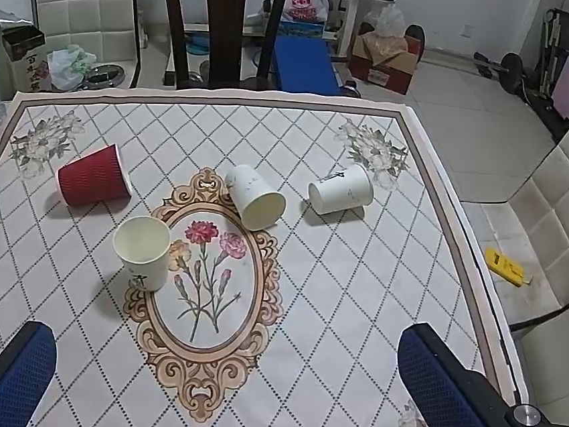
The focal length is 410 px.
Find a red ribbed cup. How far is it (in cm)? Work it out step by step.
Position in the image: (94, 174)
Opposite edges: (84, 155), (100, 203)
Apparent size = sqrt((100 - 84)**2 + (203 - 155)**2) = 51 px
Real size ~ 7.9 cm
Depth = focal length * real size / apparent size = 410 * 7.9 / 51 = 63.5 cm
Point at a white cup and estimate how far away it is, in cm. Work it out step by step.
Position in the image: (255, 196)
Opposite edges: (243, 165), (270, 226)
Apparent size = sqrt((270 - 243)**2 + (226 - 165)**2) = 67 px
Real size ~ 10.2 cm
Depth = focal length * real size / apparent size = 410 * 10.2 / 67 = 62.4 cm
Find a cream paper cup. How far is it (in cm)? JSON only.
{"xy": [141, 254], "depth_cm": 50.6}
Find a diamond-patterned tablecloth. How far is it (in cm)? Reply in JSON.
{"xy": [294, 322], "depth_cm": 53.5}
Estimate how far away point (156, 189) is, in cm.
67.9
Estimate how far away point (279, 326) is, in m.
0.532
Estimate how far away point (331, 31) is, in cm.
226.7
